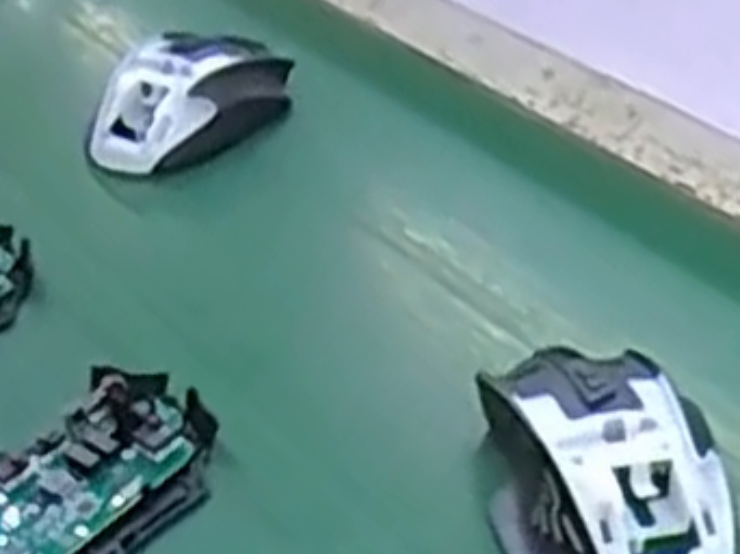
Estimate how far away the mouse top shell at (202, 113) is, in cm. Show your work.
Endpoints: (98, 105), (291, 105)
Physical size ≈ 9.4 cm
Size in the image = 291 - 98 = 193 px
Focal length ≈ 1480 px
Distance = focal length * physical size / size in the image = 1480 * 9.4 / 193 = 72.1 cm
